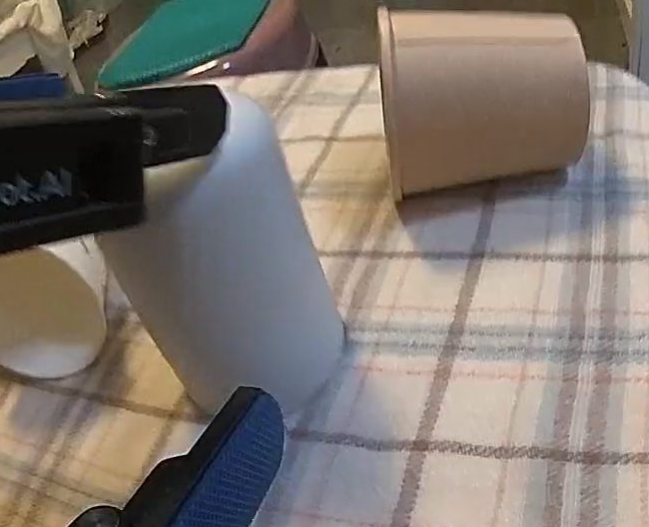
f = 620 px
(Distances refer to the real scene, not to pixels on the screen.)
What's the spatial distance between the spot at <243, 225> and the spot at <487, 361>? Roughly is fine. About 10 cm
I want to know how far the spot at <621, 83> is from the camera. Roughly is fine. About 33 cm
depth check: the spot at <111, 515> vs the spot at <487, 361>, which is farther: The spot at <487, 361>
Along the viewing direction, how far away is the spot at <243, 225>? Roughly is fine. About 18 cm
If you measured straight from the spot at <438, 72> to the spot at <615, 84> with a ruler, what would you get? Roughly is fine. About 16 cm
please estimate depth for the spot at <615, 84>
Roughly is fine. About 33 cm
